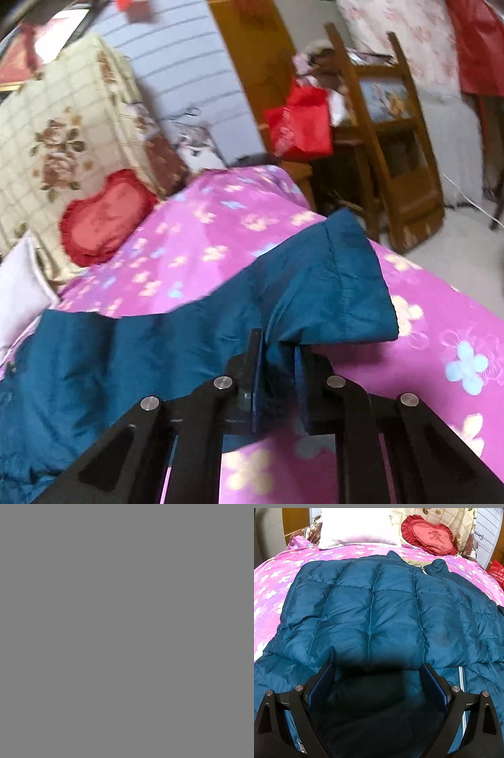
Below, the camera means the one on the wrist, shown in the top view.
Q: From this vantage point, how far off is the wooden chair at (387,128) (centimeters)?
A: 67.6 centimetres or so.
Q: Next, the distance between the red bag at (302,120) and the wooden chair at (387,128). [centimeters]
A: Approximately 31.3 centimetres.
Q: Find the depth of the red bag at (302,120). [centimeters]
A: Estimated at 76.0 centimetres.
